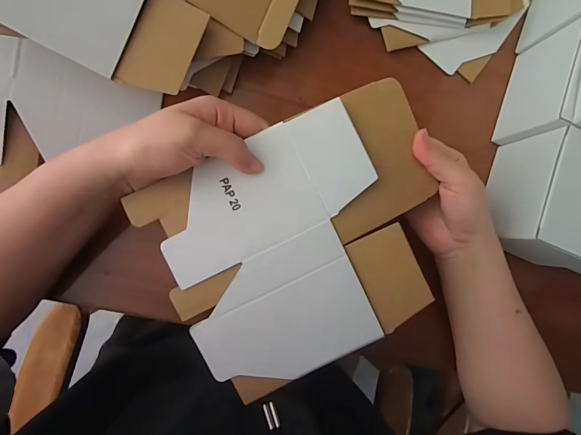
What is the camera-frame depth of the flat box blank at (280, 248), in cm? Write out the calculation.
Opposite edges: (175, 309), (438, 183)
True size across the view ≈ 24.6 cm
Size in pixels = √((438 - 175)² + (309 - 183)²) = 292 px
Focal length ≈ 320 px
Depth = focal length × true size / size in pixels = 320 × 24.6 / 292 = 27.0 cm
